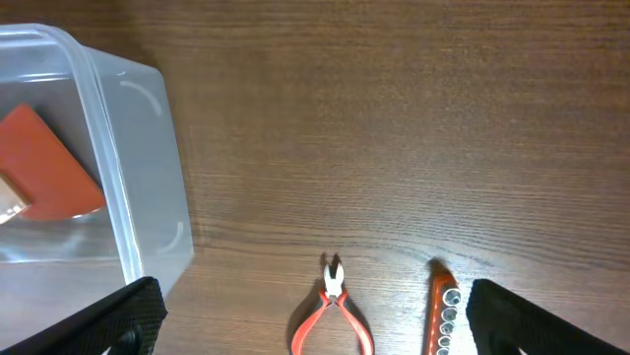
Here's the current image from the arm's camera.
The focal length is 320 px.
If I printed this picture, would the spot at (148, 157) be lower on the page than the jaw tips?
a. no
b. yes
a. no

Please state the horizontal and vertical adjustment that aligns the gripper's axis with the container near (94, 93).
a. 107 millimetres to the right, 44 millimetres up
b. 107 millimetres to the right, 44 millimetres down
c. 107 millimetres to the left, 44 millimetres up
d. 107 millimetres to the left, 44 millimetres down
c. 107 millimetres to the left, 44 millimetres up

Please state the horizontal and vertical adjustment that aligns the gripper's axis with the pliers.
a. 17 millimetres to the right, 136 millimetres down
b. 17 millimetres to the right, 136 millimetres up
a. 17 millimetres to the right, 136 millimetres down

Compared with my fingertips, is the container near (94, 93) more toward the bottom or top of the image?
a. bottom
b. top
b. top

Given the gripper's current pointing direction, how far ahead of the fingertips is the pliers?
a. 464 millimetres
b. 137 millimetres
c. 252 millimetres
b. 137 millimetres

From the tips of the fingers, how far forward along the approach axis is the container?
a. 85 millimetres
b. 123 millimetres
a. 85 millimetres

